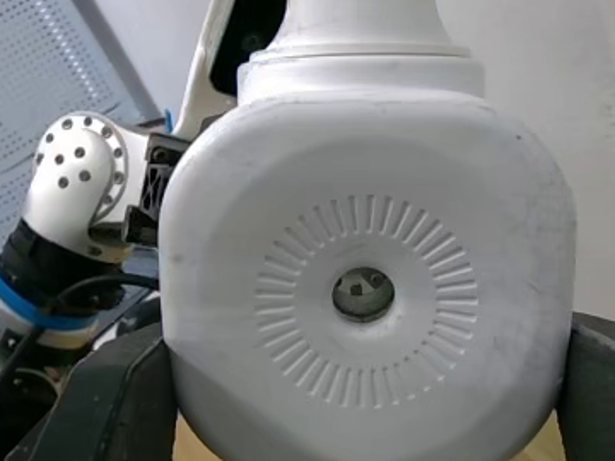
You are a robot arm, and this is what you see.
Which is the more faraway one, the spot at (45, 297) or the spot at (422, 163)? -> the spot at (45, 297)
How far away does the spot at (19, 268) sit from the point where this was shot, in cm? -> 32.6 cm
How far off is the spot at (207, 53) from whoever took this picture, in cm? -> 25.0 cm
